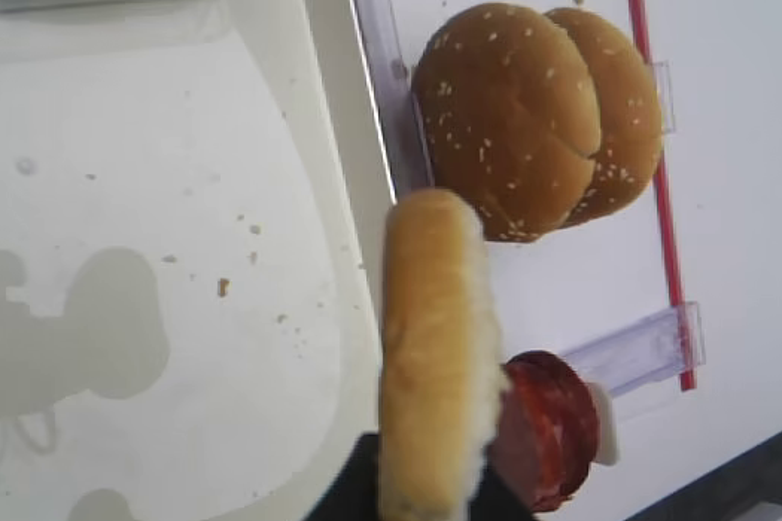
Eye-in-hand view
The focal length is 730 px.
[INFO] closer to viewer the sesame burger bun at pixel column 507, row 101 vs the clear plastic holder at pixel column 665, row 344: the sesame burger bun
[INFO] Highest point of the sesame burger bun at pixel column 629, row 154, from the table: 0.095 metres
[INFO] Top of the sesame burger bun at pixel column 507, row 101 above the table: 0.093 metres
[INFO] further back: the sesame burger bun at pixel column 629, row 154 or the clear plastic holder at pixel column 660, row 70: the clear plastic holder
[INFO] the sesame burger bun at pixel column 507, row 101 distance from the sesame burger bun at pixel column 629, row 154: 0.050 metres
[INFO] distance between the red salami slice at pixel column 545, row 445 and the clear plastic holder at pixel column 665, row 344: 0.161 metres
